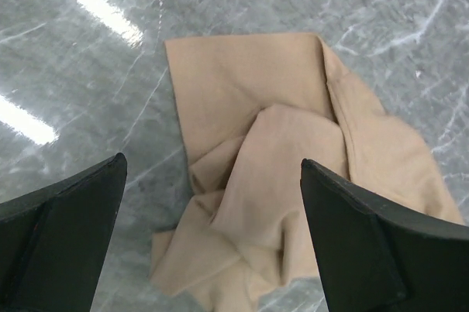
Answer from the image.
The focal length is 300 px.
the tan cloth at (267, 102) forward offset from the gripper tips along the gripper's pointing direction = 11.2 centimeters
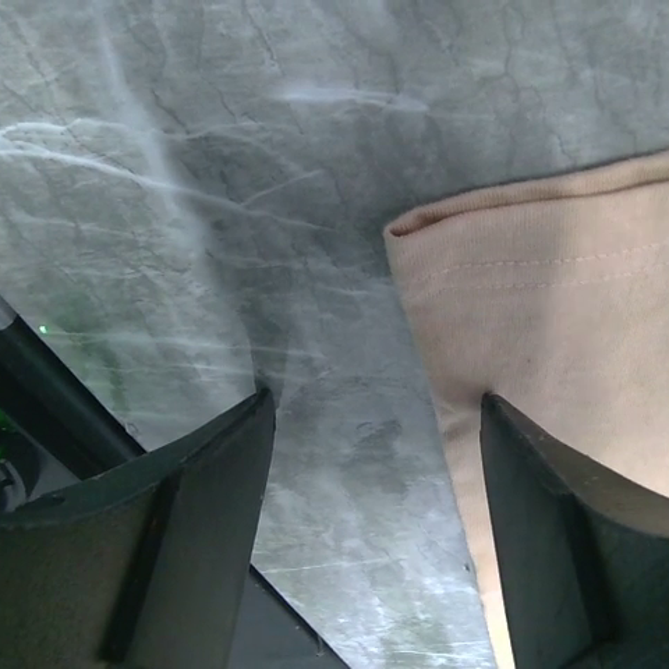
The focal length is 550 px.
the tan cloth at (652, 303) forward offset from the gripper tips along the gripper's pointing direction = 0.9 centimeters
